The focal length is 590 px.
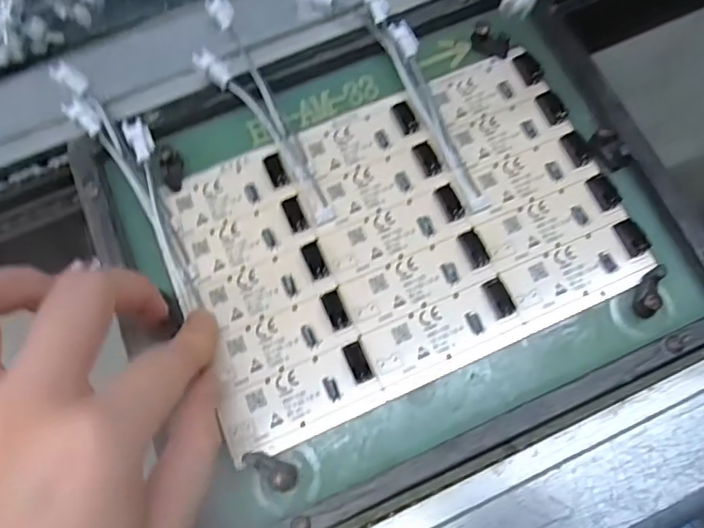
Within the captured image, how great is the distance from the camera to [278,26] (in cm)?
29.7

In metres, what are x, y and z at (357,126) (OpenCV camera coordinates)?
(0.003, -0.066, 0.280)

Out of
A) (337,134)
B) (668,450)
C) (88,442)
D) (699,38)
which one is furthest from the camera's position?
(699,38)

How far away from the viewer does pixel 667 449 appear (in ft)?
0.69

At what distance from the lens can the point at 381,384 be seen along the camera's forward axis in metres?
0.24

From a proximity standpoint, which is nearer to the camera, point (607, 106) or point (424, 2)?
point (607, 106)

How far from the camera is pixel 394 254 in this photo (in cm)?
25.8

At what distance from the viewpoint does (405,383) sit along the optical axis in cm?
24.0

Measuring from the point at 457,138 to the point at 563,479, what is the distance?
0.15 m

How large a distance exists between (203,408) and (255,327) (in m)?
0.05

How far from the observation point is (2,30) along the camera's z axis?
0.28 meters

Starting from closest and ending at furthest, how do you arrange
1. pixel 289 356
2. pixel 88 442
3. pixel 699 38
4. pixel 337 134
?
pixel 88 442 < pixel 289 356 < pixel 337 134 < pixel 699 38

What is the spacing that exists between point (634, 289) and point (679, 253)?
1.02 inches

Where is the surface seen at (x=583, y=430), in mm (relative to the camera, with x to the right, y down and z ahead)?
(91, 66, 223)

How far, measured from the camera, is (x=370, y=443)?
235mm

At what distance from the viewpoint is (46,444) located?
0.550 ft

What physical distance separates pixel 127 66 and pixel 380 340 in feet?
0.61

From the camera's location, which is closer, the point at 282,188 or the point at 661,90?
the point at 282,188

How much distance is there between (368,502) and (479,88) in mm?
193

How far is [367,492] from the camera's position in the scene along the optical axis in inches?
8.71

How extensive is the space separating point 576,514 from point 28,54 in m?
0.33

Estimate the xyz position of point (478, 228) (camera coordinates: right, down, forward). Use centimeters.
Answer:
(5.6, -1.6, 25.6)

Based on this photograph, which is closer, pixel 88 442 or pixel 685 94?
pixel 88 442
